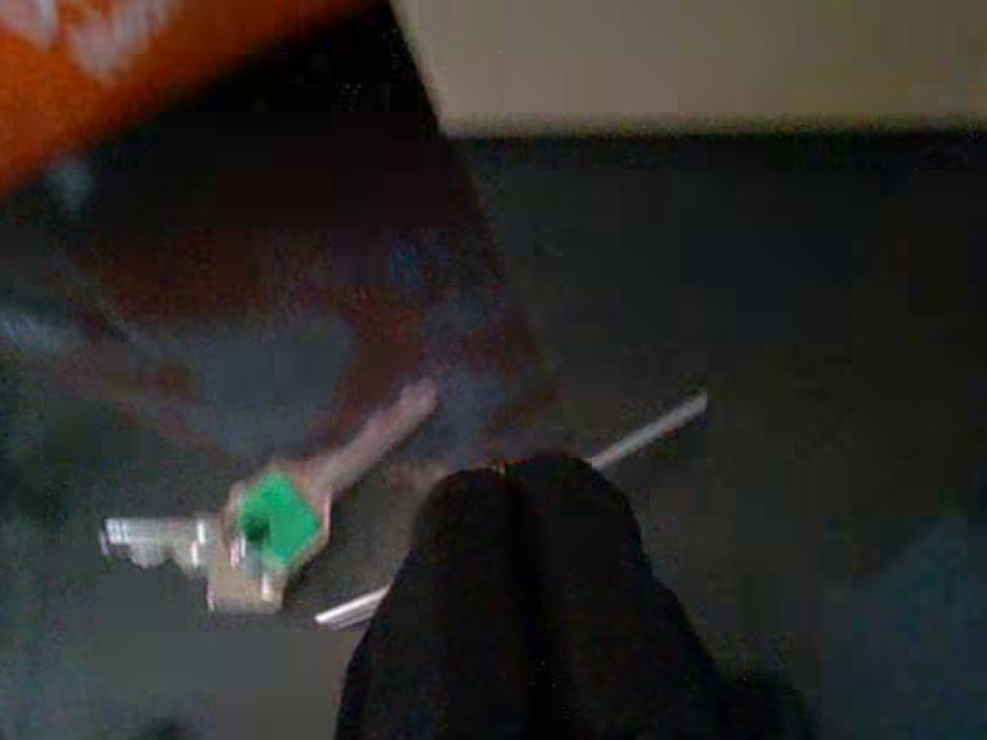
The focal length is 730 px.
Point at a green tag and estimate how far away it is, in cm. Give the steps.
Location: (280, 524)
Opposite edges: (250, 544), (305, 500)
Apparent span = √((305 − 250)² + (544 − 500)²) = 70 px
Real span ≈ 1.4 cm
Distance = focal length × real span / apparent span = 730 × 1.4 / 70 = 14.6 cm
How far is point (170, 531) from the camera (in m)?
0.152
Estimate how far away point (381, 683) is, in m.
0.063
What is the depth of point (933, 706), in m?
0.098
